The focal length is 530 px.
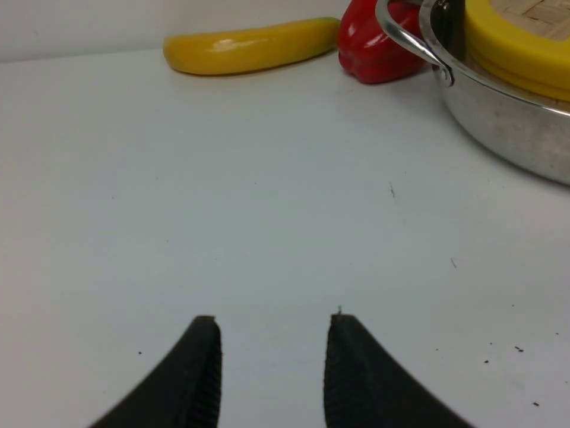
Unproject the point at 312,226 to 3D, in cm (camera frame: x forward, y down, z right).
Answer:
(33.6, 0.8, 1.7)

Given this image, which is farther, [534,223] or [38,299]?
[534,223]

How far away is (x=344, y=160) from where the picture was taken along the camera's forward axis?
0.386 metres

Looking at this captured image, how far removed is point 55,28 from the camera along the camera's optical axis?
515mm

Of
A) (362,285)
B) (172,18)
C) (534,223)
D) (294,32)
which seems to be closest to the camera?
(362,285)

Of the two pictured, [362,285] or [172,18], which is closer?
[362,285]

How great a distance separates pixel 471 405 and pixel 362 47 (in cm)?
29.0

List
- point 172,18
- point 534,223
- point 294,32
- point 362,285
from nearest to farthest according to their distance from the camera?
1. point 362,285
2. point 534,223
3. point 294,32
4. point 172,18

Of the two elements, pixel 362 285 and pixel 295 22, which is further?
pixel 295 22

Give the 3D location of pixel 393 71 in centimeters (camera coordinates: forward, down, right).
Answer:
(45.0, -11.8, 8.9)

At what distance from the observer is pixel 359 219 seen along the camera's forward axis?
340mm

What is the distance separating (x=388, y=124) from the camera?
418mm

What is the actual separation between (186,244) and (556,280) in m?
0.210

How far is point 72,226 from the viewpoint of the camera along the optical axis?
1.129ft

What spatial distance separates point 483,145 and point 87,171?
10.97 inches

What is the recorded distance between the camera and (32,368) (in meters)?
0.266

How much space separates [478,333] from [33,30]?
0.480m

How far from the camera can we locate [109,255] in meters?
0.324

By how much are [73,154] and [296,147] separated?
17.0cm

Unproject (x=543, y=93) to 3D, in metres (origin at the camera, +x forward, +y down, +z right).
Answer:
(0.318, -0.069, 0.148)

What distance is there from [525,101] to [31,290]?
29.8 cm

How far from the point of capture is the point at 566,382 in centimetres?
25.2

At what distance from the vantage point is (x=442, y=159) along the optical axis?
383 millimetres
